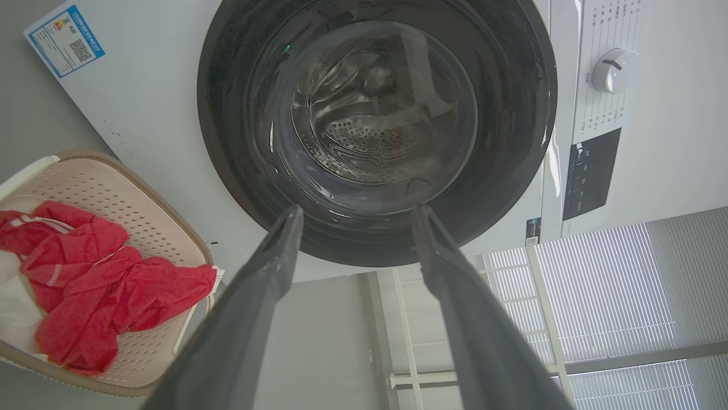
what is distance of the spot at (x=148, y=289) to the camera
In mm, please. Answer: About 424 mm.
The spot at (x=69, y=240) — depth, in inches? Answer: About 14.5 in.
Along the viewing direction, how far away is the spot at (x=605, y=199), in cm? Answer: About 50.4 cm.
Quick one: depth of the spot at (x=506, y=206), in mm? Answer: About 436 mm.
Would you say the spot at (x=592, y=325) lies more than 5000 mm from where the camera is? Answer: No.
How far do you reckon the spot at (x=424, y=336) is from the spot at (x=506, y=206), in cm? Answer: About 192.7 cm.
